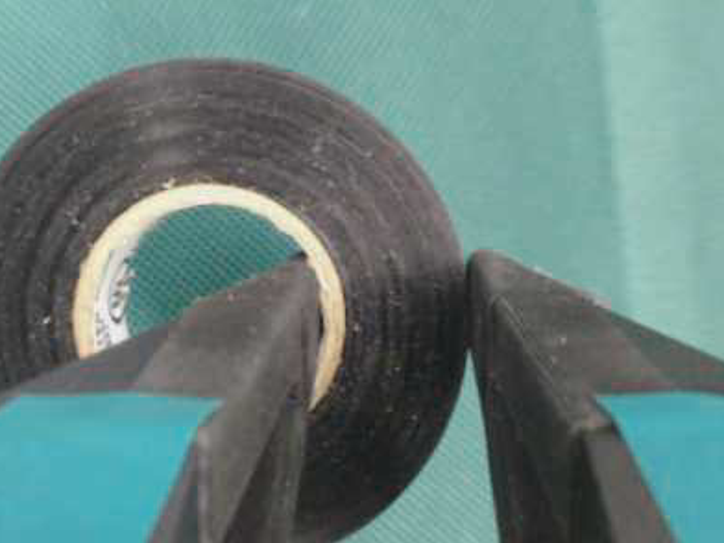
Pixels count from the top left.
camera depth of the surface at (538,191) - 20.7 cm
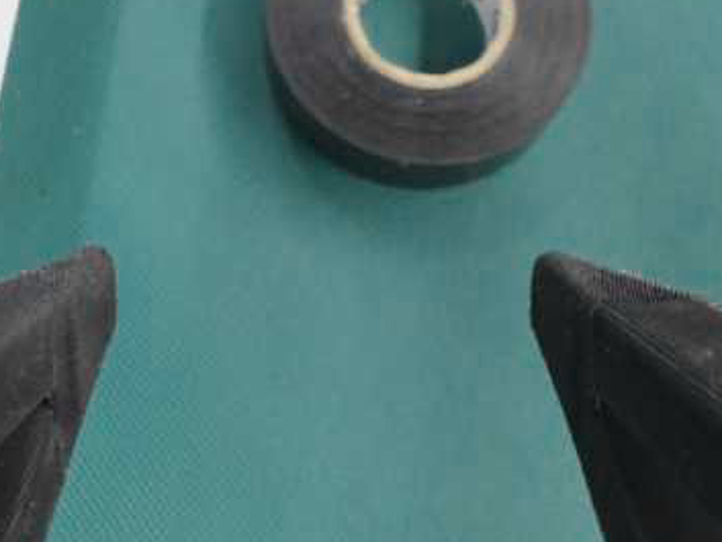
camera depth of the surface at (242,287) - 27.5 cm
